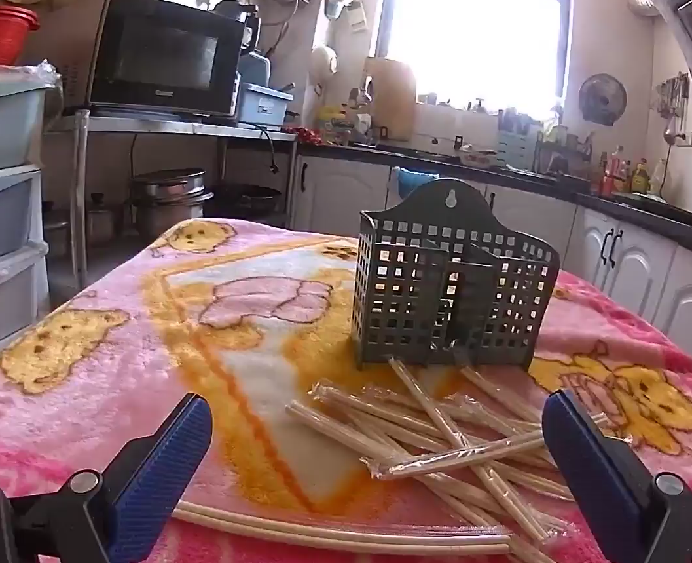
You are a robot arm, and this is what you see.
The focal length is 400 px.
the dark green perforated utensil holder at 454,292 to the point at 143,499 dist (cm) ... 30.9
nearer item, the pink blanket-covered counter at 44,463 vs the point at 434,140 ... pink blanket-covered counter at 44,463
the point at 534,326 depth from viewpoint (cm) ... 35.0
